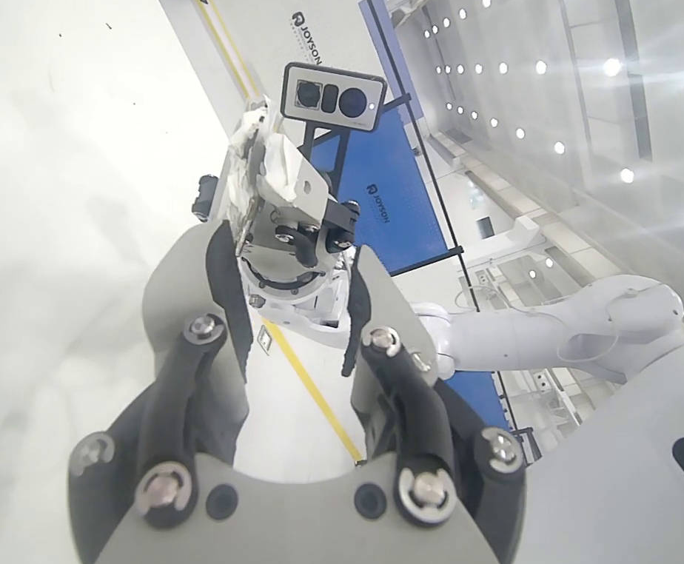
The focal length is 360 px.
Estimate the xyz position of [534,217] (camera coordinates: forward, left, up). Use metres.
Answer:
(6.721, -3.523, 1.180)

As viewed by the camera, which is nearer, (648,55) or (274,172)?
(274,172)

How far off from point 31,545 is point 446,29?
29.047ft

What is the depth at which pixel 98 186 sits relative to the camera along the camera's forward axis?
30.8 centimetres

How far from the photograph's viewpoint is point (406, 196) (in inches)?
128.87

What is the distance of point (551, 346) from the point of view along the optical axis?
52.3cm

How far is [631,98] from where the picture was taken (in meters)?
4.328

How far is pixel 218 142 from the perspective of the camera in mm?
592

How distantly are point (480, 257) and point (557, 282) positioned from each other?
1.269 meters

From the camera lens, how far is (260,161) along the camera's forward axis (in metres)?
0.125

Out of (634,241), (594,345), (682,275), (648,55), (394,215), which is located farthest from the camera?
(634,241)

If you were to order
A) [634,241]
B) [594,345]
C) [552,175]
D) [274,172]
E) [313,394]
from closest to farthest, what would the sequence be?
[274,172]
[594,345]
[313,394]
[634,241]
[552,175]

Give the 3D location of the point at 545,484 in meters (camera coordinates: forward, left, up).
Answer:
(0.391, -0.213, -0.212)

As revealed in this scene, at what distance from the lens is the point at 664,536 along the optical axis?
28.3 centimetres

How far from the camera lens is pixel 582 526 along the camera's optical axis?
0.333 m

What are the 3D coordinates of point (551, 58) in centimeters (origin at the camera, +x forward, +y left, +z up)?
(520.7, -315.2, 333.7)

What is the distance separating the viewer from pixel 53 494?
208mm

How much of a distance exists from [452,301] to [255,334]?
2646 mm

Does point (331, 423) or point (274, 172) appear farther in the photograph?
point (331, 423)

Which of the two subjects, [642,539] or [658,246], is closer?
[642,539]

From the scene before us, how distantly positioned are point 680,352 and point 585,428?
12.4 centimetres

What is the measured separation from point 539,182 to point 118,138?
7.656 meters

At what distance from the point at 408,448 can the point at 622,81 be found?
19.750 feet
